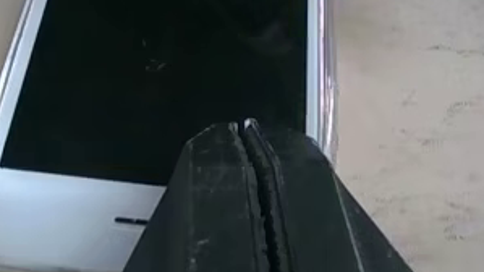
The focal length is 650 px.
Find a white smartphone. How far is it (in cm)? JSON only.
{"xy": [175, 18], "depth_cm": 13.0}
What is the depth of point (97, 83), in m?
0.121
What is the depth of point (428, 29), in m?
0.137
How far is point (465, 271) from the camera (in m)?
0.106
